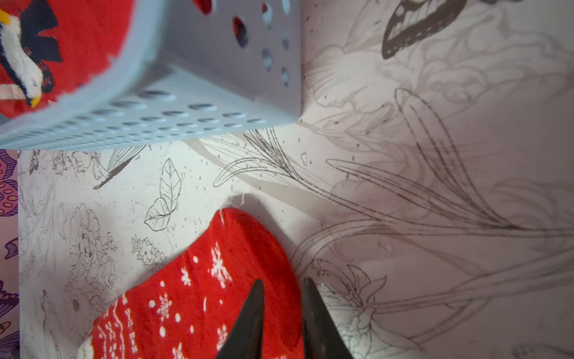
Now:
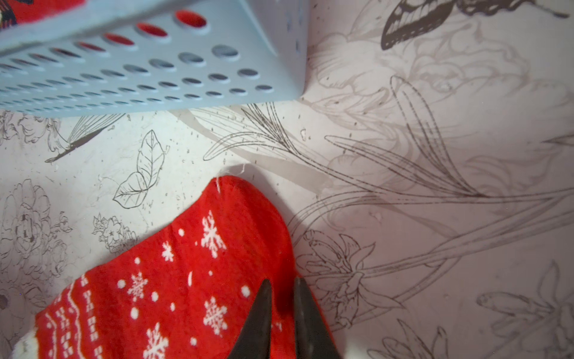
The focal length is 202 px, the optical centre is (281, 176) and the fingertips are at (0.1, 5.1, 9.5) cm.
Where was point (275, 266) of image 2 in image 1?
[282, 298]
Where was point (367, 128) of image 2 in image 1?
[371, 149]
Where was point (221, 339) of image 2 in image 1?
out of view
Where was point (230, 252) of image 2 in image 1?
[235, 284]
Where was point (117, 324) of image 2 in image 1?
[150, 340]
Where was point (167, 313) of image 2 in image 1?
[187, 335]
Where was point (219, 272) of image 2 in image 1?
[228, 302]
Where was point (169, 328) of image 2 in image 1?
[189, 349]
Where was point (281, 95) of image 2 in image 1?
[275, 122]
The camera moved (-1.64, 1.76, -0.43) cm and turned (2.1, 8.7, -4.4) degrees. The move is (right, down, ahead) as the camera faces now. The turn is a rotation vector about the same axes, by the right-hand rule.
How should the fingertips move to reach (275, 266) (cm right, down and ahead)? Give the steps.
Match in image 1: (282, 298)
Lens distortion: small
Corrected for the turn = (282, 298) rotated by (-2.1, -8.7, 4.4) degrees = (241, 309)
Shift in y = 309 - 266 = 43 px
Pixels from centre = 309 - 176 = 133 px
Depth = (focal length · move down - pixels from centre · move ahead) / shift = (202 · 1.76 - 133 · (-0.43)) / 43 = (355.52 - (-57.19)) / 43 = 412.71 / 43 = 9.6 cm
Right of the camera ≈ -0.3 cm
Down from the camera ≈ 4.0 cm
From the fingertips = (right, down, depth) - fingertips = (-0.3, 4.0, 9.6) - (0.1, 5.1, 9.5) = (-0.4, -1.1, 0.1) cm
Between the fingers? maybe
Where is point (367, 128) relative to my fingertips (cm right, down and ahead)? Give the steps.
Match in image 1: (371, 149)
Lens distortion: small
Corrected for the turn = (371, 149) rotated by (-2.1, -8.7, 4.4) degrees = (337, 163)
Shift in y = 163 - 128 = 35 px
Pixels from centre = 163 - 176 = -13 px
Depth = (focal length · move down - pixels from centre · move ahead) / shift = (202 · 1.76 - (-13) · (-0.43)) / 35 = (355.52 - 5.59) / 35 = 349.93 / 35 = 10.0 cm
Right of the camera ≈ 4.2 cm
Down from the camera ≈ -2.2 cm
From the fingertips = (right, down, depth) - fingertips = (4.2, -2.2, 10.0) - (0.1, 5.1, 9.5) = (4.1, -7.3, 0.5) cm
Between the fingers? no
